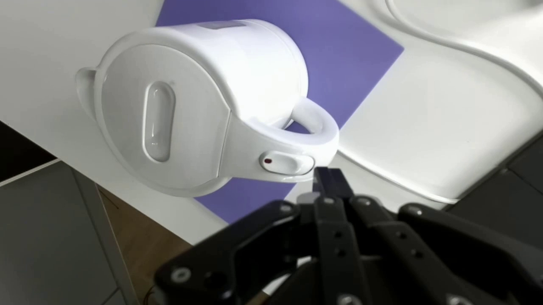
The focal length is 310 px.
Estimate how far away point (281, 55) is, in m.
0.291
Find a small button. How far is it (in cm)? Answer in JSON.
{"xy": [280, 162], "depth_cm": 20.6}
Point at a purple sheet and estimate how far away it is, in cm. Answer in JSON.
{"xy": [349, 52], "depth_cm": 33.0}
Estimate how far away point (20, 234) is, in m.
1.261
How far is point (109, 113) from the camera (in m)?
0.228
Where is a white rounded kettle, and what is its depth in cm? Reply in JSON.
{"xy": [193, 91], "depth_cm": 19.9}
